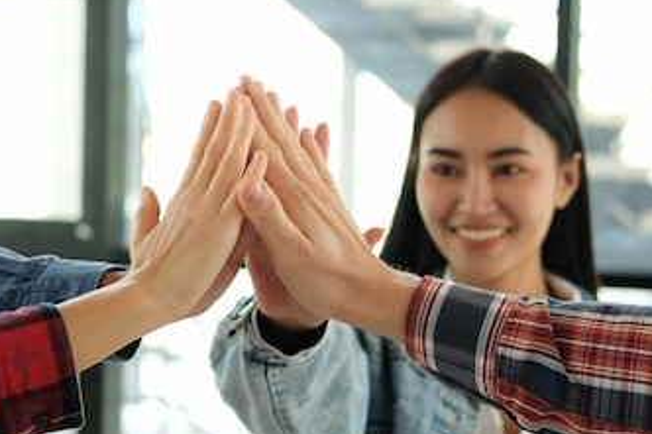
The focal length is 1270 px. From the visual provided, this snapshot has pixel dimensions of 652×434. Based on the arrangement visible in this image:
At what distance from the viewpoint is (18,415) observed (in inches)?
33.3

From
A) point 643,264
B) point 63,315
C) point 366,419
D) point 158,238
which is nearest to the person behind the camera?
point 63,315

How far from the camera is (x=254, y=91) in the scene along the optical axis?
1.24 metres

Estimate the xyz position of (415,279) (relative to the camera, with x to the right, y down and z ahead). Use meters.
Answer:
(0.07, 0.05, 1.06)

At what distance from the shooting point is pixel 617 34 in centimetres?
269

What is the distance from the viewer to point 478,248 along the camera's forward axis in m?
1.51

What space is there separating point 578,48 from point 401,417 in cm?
148

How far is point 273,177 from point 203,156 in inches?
2.7

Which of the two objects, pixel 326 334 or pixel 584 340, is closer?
pixel 584 340

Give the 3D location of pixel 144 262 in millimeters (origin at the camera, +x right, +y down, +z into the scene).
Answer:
(-153, 38, 1066)

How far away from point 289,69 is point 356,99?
17 cm

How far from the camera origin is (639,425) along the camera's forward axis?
937mm

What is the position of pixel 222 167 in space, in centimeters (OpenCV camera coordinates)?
(-9, -4, 115)

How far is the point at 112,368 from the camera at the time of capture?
2.98 meters

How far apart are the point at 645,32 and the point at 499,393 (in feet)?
6.16

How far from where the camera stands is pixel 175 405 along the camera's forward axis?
3.01 metres

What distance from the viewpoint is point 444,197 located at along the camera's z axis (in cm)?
154

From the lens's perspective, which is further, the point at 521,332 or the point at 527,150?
the point at 527,150

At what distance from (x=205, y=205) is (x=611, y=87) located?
1.77m

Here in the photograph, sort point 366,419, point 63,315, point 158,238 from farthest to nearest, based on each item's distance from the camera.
point 366,419
point 158,238
point 63,315

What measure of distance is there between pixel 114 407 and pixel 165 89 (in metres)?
0.76

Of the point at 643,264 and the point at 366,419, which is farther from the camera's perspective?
the point at 643,264

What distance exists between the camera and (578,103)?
2.72 metres
